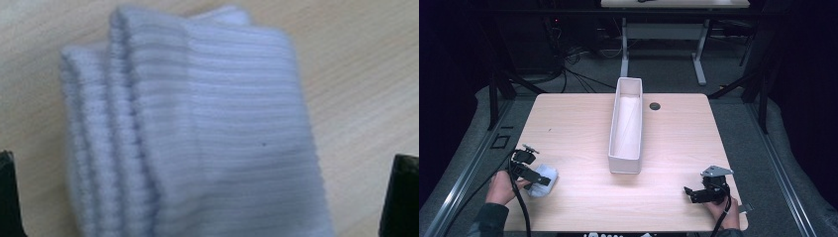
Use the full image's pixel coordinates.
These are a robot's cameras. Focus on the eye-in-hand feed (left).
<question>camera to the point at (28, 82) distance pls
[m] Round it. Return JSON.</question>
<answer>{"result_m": 0.12}</answer>
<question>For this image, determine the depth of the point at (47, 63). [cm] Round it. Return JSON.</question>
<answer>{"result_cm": 12}</answer>
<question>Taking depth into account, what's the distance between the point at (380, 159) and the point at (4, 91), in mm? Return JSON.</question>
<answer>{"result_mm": 140}</answer>
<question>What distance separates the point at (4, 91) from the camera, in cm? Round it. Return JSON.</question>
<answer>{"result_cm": 12}</answer>
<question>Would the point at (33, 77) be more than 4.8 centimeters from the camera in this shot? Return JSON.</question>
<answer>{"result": true}</answer>
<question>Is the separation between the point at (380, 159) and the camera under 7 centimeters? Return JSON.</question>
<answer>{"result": false}</answer>
